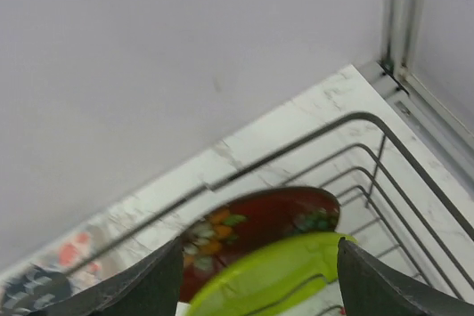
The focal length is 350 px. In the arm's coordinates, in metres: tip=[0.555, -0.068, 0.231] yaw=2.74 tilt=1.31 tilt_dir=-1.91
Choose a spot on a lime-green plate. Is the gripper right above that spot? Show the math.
Lime-green plate: pixel (281, 273)
Spot straight below the gripper: (316, 313)
Error right in the image ≈ -0.011 m
Error up in the image ≈ 0.014 m
Image right, in the arm's axes = (cos(yaw), sin(yaw)) = (cos(2.74), sin(2.74)) = (-0.920, 0.391)
Image up, in the arm's axes = (-sin(yaw), cos(yaw)) = (-0.391, -0.920)
Move = error right · image right + error up · image up = -0.011 · (-0.920, 0.391) + 0.014 · (-0.391, -0.920) = (0.005, -0.017) m
New position = tip + move = (0.555, -0.068) + (0.005, -0.017) = (0.560, -0.085) m
Distance to move = √(0.005² + (-0.017)²) = 0.018 m
Lined up (within 0.02 m)? 0.018 < 0.02, so yes
